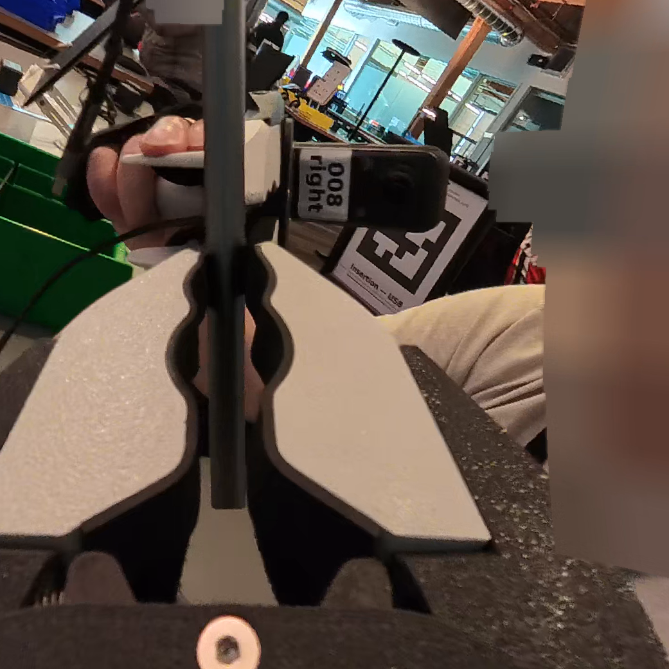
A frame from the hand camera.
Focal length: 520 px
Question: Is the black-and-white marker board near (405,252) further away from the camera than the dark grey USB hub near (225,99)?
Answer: yes

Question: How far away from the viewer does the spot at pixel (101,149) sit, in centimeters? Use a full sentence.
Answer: From the viewpoint of this photo, the spot at pixel (101,149) is 22.6 centimeters away.

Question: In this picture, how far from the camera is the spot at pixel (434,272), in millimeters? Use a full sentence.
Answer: From the viewpoint of this photo, the spot at pixel (434,272) is 928 millimeters away.

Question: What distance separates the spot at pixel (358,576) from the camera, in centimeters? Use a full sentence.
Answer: The estimated depth of the spot at pixel (358,576) from the camera is 6.3 centimeters.

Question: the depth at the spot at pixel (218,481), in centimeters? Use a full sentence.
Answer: The spot at pixel (218,481) is at a depth of 14.0 centimeters.

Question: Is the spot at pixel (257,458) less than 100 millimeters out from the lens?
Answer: yes

